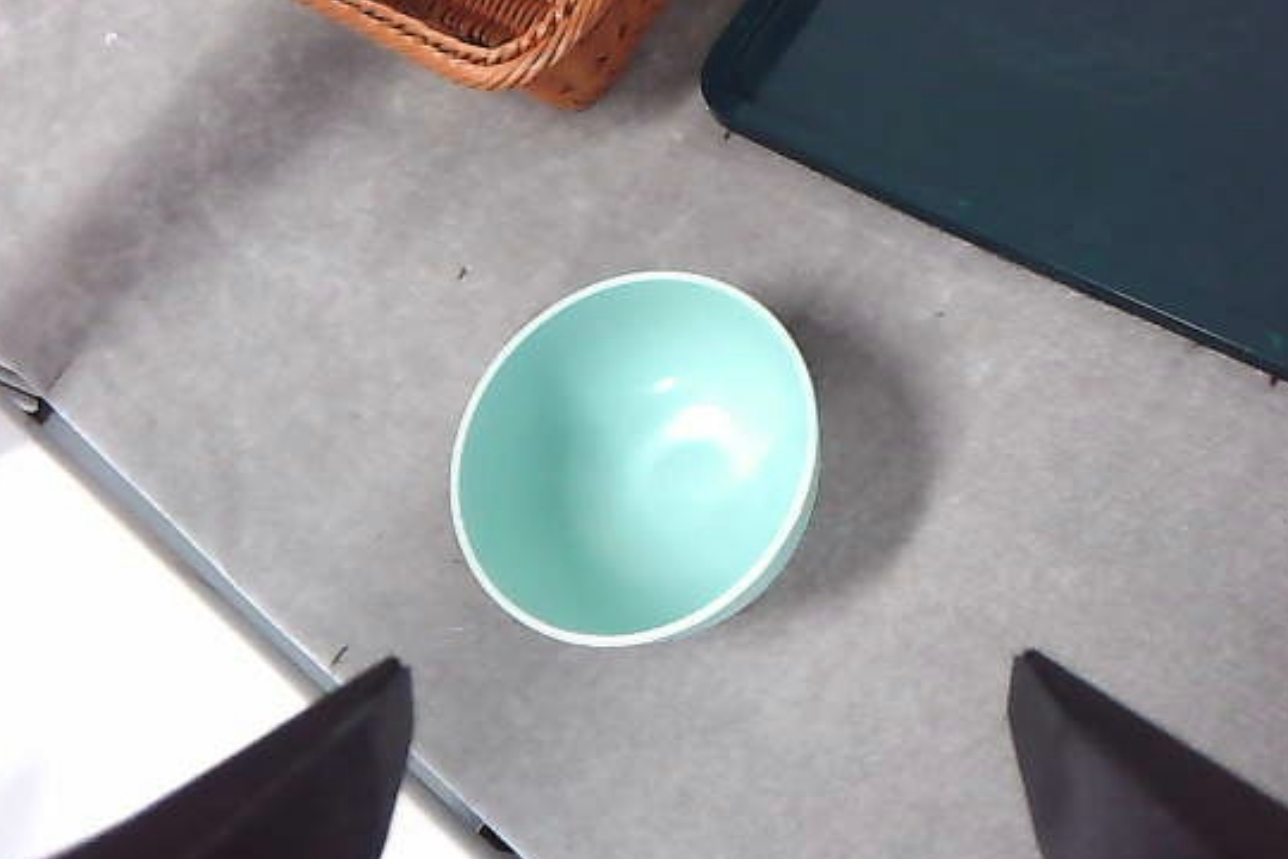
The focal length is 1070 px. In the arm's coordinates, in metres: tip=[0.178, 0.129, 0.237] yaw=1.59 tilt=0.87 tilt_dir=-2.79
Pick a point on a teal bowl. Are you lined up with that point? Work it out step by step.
Teal bowl: at (635, 483)
Going straight down, the gripper lands at: (982, 841)
Gap right in the image ≈ -0.105 m
Gap up in the image ≈ 0.118 m
Image right, in the arm's axes = (cos(yaw), sin(yaw)) = (cos(1.59), sin(1.59)) = (-0.019, 1.000)
Image up, in the arm's axes = (-sin(yaw), cos(yaw)) = (-1.000, -0.019)
Move = gap right × image right + gap up × image up = -0.105 × (-0.019, 1.000) + 0.118 × (-1.000, -0.019) = (-0.116, -0.107) m
Goal = tip + move = (0.178, 0.129) + (-0.116, -0.107) = (0.062, 0.022) m
Length of the move = √((-0.116)² + (-0.107)²) = 0.158 m
Lined up (within 0.02 m)? 0.158 ≥ 0.02, so no
